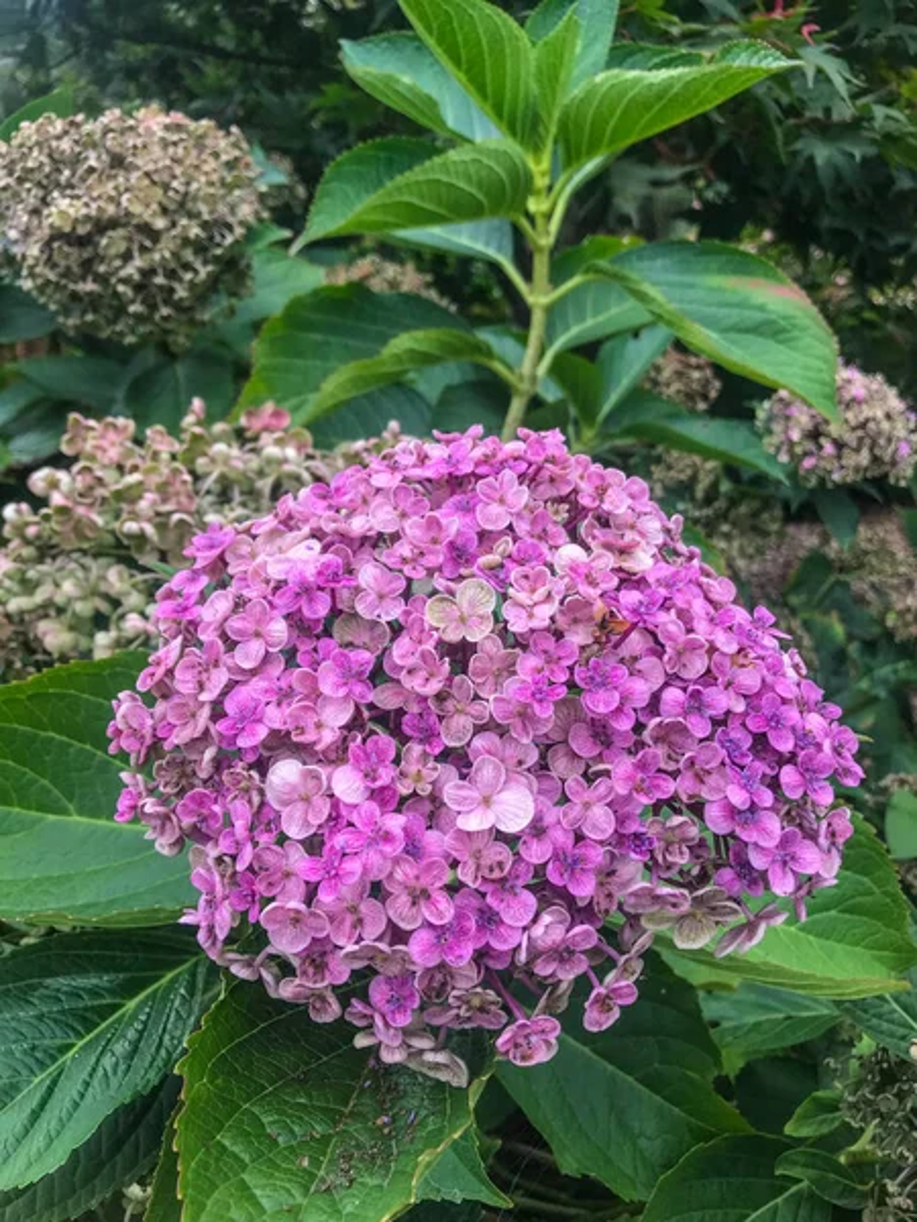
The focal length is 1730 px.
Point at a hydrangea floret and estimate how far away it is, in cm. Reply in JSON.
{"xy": [477, 746], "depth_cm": 38.6}
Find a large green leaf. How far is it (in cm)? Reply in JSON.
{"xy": [628, 1092], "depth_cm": 47.1}
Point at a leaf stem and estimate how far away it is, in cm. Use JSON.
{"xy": [534, 304], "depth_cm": 63.1}
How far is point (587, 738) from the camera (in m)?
0.393
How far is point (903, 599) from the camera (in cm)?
73.9
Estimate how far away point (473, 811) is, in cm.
37.9
